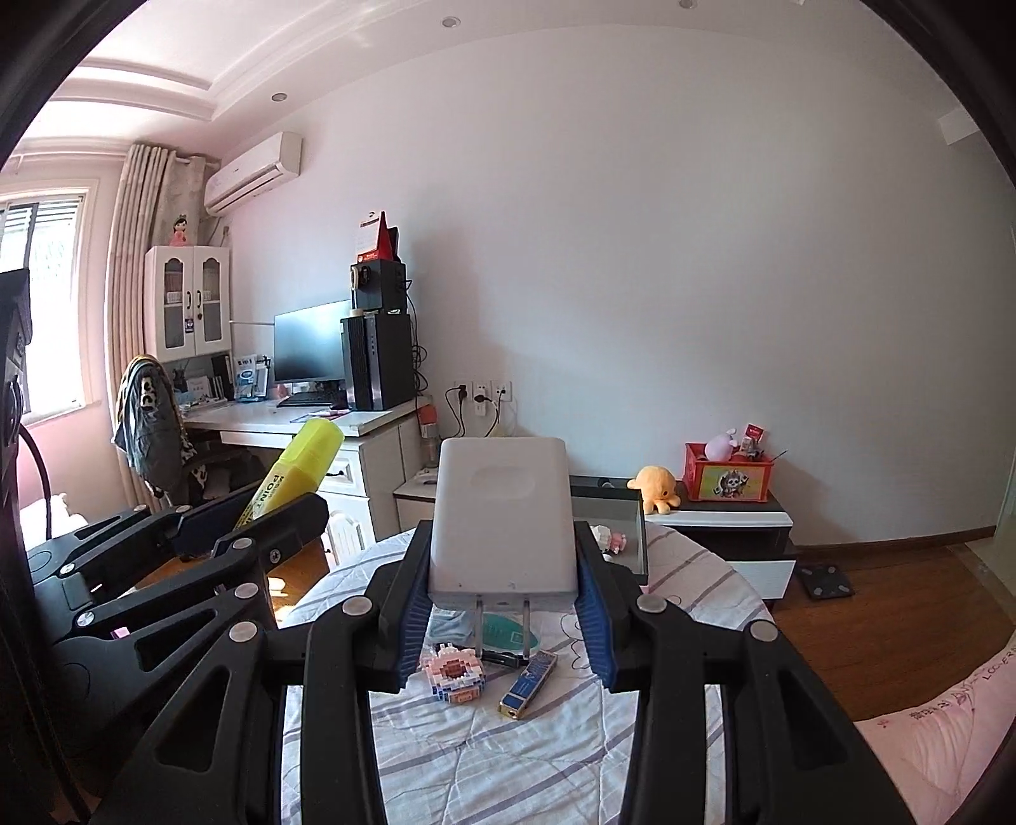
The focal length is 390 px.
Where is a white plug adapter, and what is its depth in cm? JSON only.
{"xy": [502, 518], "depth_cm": 10.2}
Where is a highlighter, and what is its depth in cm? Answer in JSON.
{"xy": [293, 470], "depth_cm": 13.9}
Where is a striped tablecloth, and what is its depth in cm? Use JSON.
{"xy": [496, 749], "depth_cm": 23.4}
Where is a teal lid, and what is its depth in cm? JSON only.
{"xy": [502, 629], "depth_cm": 34.6}
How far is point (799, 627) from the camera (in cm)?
102.4
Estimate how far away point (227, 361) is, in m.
2.048
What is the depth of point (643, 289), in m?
1.375
